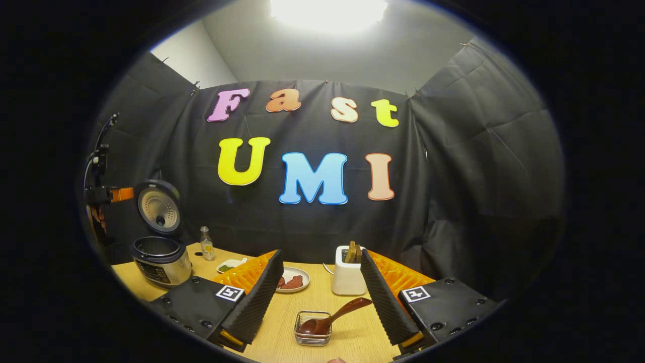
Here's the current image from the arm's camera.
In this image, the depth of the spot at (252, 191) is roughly 85.1 cm.
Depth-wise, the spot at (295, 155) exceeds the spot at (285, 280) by 36.8 cm.
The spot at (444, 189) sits 71.3 cm from the camera.
